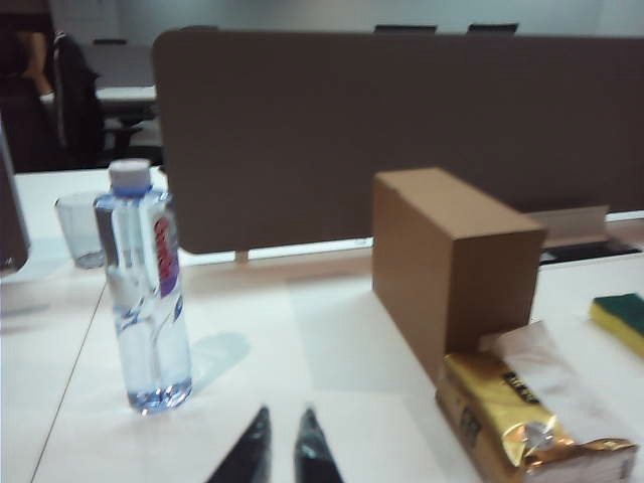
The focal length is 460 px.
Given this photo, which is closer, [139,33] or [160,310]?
[160,310]

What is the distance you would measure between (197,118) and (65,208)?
252mm

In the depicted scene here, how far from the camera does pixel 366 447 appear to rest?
40.7cm

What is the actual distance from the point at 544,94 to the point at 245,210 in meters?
0.54

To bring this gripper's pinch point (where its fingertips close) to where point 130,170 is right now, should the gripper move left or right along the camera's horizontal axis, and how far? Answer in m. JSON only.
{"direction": "left", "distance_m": 0.152}

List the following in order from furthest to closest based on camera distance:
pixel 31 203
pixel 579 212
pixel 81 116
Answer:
pixel 81 116
pixel 31 203
pixel 579 212

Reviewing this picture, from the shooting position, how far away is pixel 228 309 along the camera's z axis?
0.62 meters

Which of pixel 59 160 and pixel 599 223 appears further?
pixel 59 160

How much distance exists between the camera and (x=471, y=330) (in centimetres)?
44.0

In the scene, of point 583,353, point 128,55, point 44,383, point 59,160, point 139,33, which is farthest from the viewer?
point 139,33

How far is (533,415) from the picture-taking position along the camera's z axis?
1.168 feet

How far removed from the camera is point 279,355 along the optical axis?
1.734 feet

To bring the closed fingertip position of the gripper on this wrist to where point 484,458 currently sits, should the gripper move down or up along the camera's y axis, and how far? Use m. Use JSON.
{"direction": "down", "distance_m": 0.134}

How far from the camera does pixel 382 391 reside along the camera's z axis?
1.555 feet

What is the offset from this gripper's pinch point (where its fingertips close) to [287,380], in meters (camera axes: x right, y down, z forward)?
(-0.037, 0.110, 0.394)

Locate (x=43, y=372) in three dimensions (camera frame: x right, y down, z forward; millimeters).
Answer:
(-312, 142, 499)

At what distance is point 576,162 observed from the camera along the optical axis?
85.2 cm

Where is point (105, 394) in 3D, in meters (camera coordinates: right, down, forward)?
(-0.230, 0.156, 0.469)

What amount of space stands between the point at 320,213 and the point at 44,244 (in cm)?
50.6

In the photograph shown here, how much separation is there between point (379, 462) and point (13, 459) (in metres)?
0.32

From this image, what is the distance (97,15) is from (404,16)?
97.25 inches

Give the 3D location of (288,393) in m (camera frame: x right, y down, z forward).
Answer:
(-0.044, 0.156, 0.470)

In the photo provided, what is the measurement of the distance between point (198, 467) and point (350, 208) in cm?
47.7

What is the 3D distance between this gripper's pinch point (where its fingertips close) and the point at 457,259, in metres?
0.34

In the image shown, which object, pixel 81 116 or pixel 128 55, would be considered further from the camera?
pixel 128 55

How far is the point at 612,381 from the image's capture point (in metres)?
0.49

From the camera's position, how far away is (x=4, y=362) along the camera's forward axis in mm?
514
